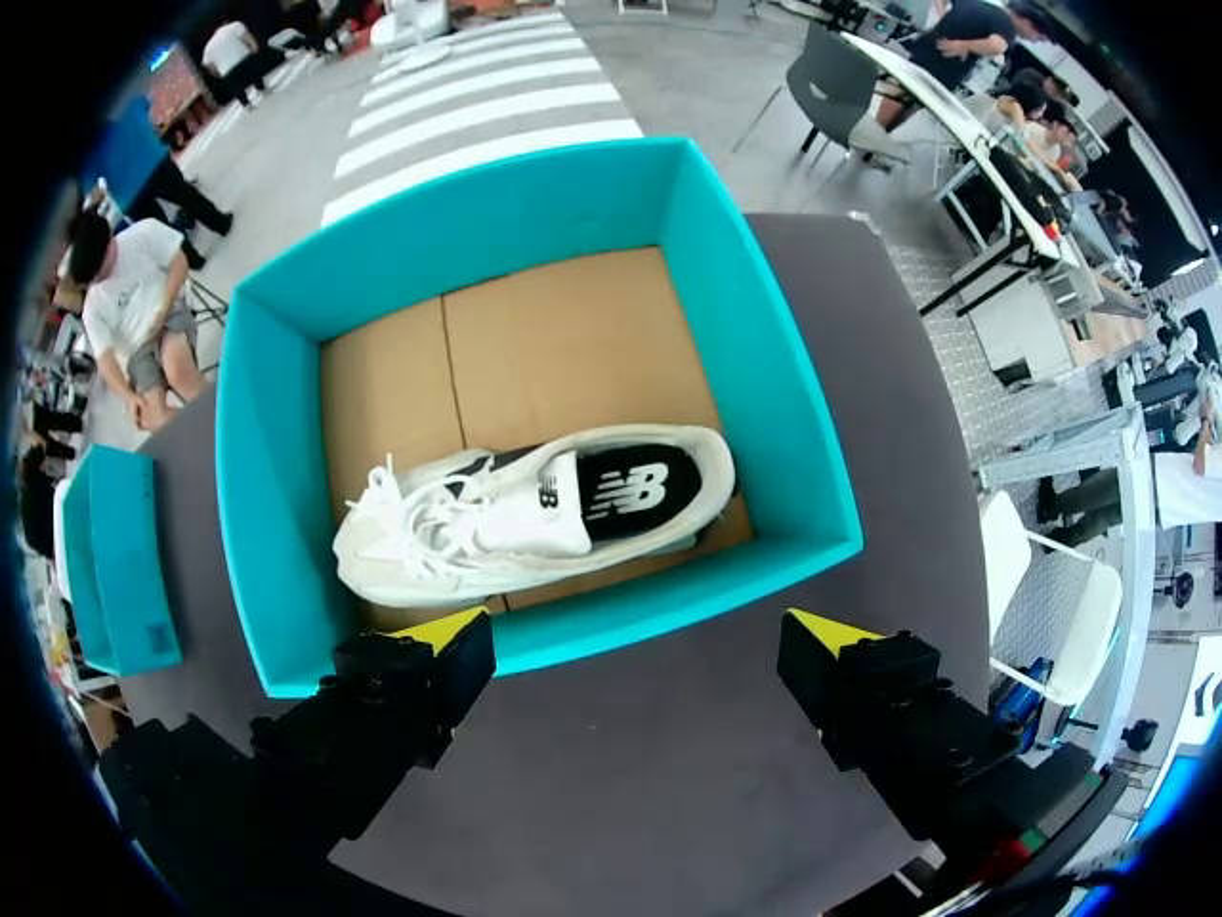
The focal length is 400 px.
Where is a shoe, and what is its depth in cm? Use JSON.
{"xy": [482, 524], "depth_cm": 21.0}
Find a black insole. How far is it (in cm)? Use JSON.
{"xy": [634, 488], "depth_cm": 27.2}
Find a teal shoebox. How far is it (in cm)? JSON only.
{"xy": [541, 209], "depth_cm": 25.4}
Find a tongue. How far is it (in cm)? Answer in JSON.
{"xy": [531, 516], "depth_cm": 20.3}
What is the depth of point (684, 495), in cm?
26.9
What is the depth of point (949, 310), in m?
1.377
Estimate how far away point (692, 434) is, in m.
0.216
